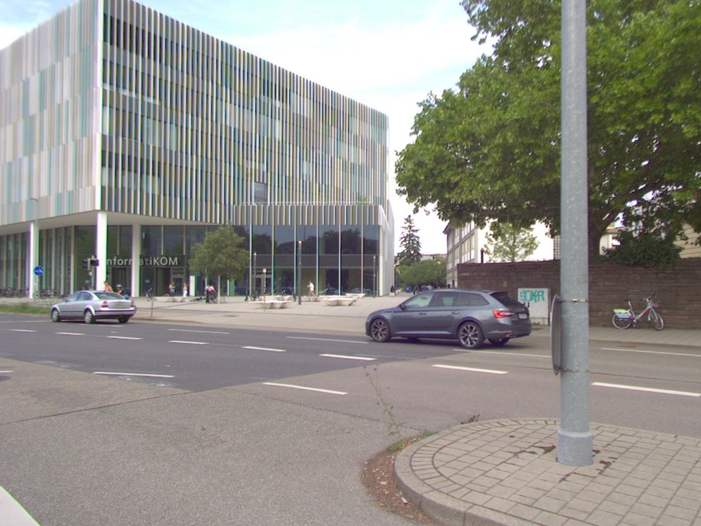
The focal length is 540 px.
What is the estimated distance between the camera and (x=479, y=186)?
1561cm

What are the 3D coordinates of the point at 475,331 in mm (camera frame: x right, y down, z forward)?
(3071, 1618, 12947)

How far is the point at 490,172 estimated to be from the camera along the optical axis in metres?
15.7

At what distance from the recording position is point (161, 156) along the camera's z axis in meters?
55.4

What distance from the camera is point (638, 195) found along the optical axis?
64.8ft

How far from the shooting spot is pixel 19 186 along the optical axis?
202 feet

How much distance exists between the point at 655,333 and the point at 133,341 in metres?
15.9

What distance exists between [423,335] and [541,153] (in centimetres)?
583

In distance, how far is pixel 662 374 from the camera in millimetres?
8725

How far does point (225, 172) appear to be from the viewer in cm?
6138

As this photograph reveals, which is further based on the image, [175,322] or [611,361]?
[175,322]

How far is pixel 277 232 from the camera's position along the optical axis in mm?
61258

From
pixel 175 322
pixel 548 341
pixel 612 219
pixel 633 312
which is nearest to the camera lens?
pixel 548 341

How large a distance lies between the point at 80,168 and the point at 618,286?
1954 inches

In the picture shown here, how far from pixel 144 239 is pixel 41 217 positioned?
10.2m

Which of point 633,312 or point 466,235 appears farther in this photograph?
point 466,235

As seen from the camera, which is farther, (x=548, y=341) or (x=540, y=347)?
(x=540, y=347)

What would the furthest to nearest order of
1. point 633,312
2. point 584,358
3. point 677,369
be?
point 633,312, point 584,358, point 677,369

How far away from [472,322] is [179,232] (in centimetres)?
5849

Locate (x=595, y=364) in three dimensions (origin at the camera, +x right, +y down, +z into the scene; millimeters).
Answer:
(4612, 1855, 9772)

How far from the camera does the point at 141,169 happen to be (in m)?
54.2

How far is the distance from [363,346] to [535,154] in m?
7.52

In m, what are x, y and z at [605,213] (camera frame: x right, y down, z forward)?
(9.39, -1.78, 19.14)
